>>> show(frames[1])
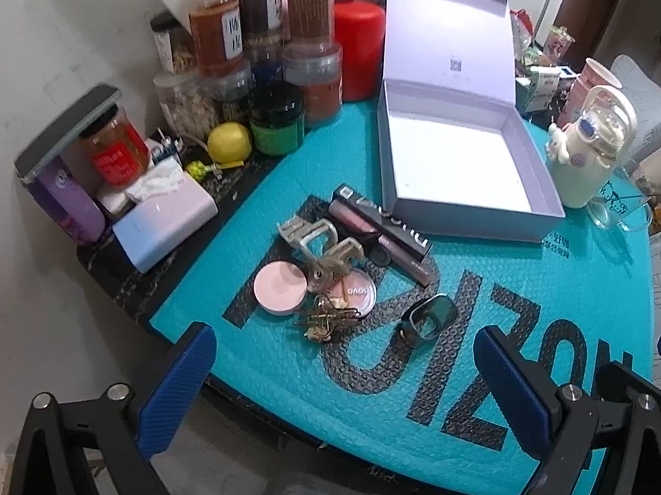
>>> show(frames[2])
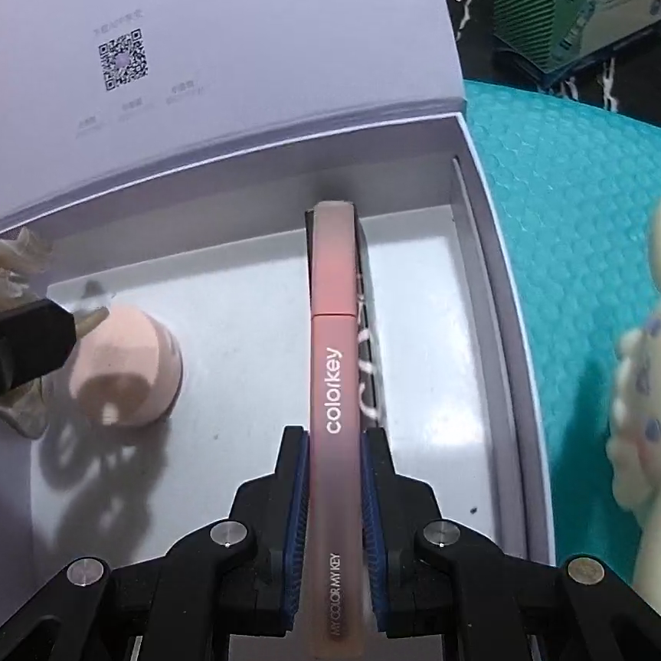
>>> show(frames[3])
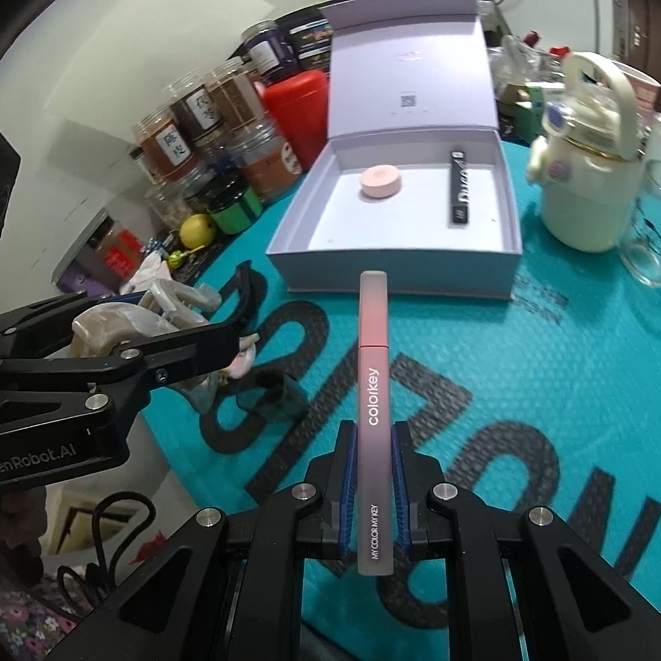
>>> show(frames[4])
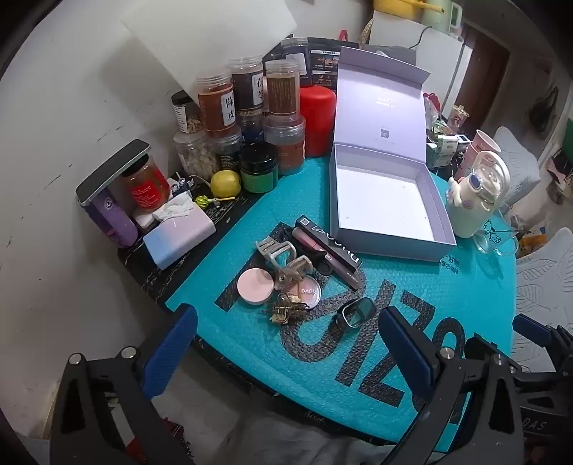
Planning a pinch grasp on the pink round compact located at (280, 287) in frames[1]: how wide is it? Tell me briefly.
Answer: Roughly 5.2cm.
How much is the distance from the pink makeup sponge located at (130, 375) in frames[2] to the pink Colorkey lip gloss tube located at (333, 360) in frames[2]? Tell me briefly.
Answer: My estimate is 9.1cm.
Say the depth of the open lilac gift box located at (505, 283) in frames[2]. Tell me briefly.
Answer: I'd say 12.1cm.
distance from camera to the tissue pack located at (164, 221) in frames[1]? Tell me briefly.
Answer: Somewhere near 30.5cm.
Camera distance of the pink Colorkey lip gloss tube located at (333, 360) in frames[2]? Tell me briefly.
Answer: About 12.4cm.
